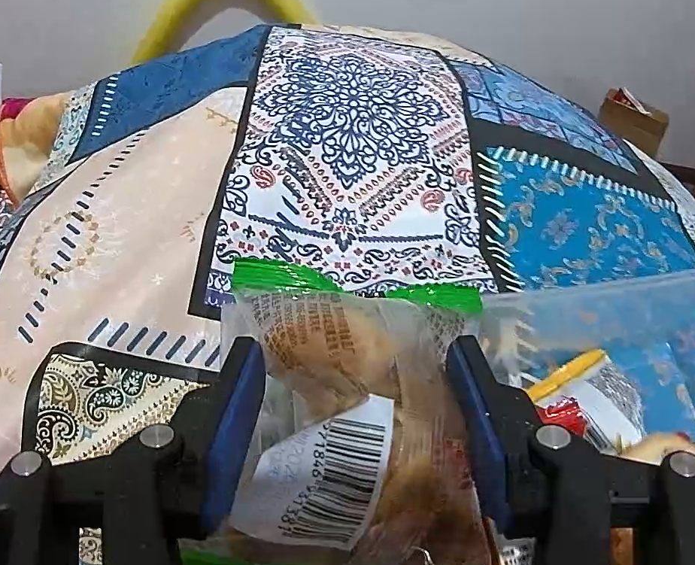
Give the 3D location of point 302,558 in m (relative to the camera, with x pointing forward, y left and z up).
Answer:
(0.089, 0.010, -0.061)

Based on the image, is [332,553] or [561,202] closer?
[332,553]

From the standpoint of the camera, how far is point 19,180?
42.5cm

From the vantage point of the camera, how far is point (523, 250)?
28.3 centimetres

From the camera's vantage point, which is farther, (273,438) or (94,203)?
(94,203)

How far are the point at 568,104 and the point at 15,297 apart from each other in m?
0.539

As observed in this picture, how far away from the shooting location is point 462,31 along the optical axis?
106.3 cm

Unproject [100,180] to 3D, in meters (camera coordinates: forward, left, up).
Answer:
(0.282, 0.172, 0.066)

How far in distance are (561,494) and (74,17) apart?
132.7cm

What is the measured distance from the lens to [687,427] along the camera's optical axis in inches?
8.01

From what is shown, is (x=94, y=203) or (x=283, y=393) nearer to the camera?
(x=283, y=393)

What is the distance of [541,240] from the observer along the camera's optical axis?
0.955 ft

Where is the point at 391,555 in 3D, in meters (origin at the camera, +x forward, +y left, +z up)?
(0.092, -0.009, -0.063)

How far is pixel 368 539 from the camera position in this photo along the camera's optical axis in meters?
0.091

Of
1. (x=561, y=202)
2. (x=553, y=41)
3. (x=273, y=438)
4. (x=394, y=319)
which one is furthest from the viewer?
(x=553, y=41)

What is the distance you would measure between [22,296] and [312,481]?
0.760ft

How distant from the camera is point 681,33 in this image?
103.2cm

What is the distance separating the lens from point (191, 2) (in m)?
0.918

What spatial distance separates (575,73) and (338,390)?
1.418 meters

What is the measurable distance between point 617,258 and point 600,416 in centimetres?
17.6

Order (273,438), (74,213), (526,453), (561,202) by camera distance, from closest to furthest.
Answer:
(526,453)
(273,438)
(74,213)
(561,202)

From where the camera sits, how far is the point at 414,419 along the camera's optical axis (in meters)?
0.104

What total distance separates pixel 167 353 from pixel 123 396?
0.031 metres
